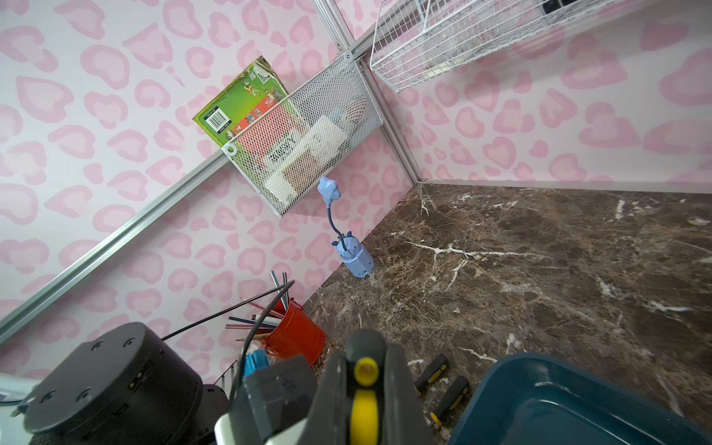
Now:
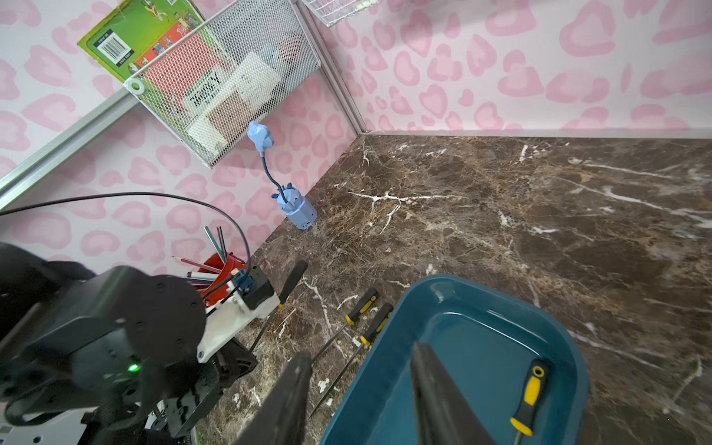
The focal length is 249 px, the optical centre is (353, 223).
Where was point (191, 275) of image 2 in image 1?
[256, 318]
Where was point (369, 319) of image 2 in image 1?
[439, 392]
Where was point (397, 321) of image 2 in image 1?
[481, 405]
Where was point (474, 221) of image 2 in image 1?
[564, 287]
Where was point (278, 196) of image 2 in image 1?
[338, 243]
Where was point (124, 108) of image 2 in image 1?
[217, 165]
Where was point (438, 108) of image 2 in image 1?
[505, 159]
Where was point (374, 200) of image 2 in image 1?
[436, 253]
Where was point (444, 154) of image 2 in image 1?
[515, 206]
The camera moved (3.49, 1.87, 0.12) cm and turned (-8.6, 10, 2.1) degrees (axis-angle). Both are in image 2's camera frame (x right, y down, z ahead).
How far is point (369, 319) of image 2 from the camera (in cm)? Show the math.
In image 1: (439, 392)
Lens distortion: small, but non-square pixels can throw off triangulation
Depth by eye ~ 37.9 cm
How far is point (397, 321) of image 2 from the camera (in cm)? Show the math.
In image 1: (481, 405)
Lens distortion: small, but non-square pixels can throw off triangulation
Depth by eye ~ 28.9 cm
